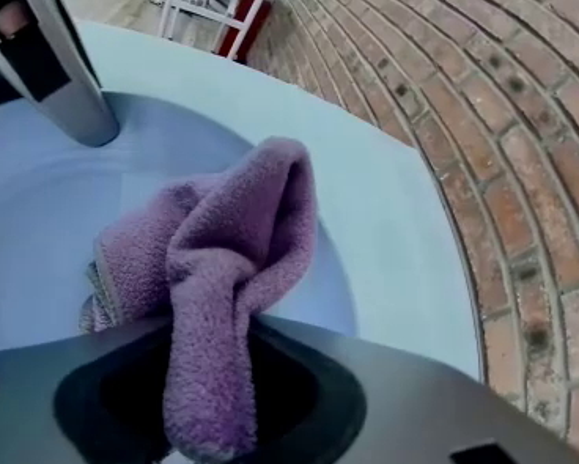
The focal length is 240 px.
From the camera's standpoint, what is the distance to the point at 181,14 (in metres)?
1.412

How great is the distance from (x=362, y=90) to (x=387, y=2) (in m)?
0.272

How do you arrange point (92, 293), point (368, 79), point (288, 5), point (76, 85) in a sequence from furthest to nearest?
1. point (288, 5)
2. point (368, 79)
3. point (92, 293)
4. point (76, 85)

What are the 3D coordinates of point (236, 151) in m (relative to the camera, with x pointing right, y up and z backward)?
(-0.031, 0.049, -0.137)

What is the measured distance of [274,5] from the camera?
1116 mm

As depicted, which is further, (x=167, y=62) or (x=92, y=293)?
(x=167, y=62)

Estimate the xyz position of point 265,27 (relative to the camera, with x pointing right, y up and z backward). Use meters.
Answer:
(-0.077, 1.303, -1.205)

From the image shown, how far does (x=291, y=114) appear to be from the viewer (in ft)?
0.788

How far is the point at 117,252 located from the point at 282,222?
77 millimetres

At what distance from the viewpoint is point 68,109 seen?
68 millimetres

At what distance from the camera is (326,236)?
0.487 feet

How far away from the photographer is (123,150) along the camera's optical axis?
0.359 feet

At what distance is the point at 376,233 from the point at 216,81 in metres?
0.219

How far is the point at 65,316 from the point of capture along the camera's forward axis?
0.261ft

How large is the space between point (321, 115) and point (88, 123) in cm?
25.4

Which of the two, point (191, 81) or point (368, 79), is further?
point (368, 79)

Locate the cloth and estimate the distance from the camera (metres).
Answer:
[222, 243], 0.095 metres

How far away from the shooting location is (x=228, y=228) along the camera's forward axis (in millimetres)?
95
